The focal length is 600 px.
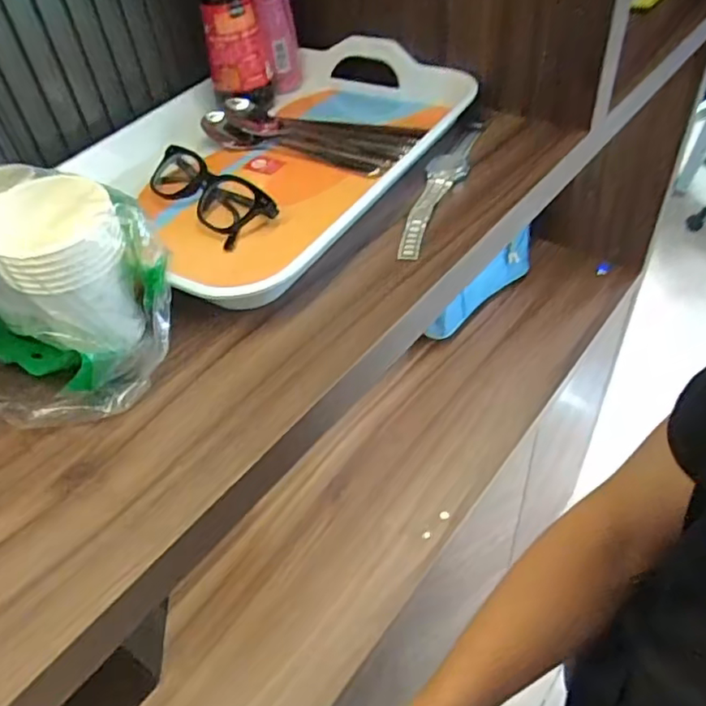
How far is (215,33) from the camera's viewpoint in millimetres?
565

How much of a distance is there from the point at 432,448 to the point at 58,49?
61.6 centimetres

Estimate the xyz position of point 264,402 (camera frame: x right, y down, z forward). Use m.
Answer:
(-0.053, 0.029, 0.360)

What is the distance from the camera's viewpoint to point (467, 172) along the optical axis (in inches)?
20.07

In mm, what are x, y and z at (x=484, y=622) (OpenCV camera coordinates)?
(99, 202, 452)

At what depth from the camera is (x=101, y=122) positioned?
568 mm

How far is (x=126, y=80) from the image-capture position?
56.2 cm

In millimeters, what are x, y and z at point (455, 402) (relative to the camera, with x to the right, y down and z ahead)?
(149, 71, 875)

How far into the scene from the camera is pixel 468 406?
87.3 centimetres

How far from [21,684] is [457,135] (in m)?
0.503

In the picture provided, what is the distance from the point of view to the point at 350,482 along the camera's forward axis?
2.609 feet

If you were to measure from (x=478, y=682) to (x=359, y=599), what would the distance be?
0.939ft

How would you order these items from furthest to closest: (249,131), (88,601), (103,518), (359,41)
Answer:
(359,41) > (249,131) > (103,518) > (88,601)

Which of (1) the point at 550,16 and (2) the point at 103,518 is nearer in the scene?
(2) the point at 103,518

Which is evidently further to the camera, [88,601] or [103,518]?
[103,518]

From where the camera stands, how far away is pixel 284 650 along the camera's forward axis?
0.661m

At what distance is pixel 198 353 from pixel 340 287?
107 mm

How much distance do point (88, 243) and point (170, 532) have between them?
0.158 meters

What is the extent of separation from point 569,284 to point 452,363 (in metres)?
0.266

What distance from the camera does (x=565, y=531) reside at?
0.450 metres

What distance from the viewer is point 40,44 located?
1.587ft

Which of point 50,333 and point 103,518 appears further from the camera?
point 50,333

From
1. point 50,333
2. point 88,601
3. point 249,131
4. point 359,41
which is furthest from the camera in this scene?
point 359,41
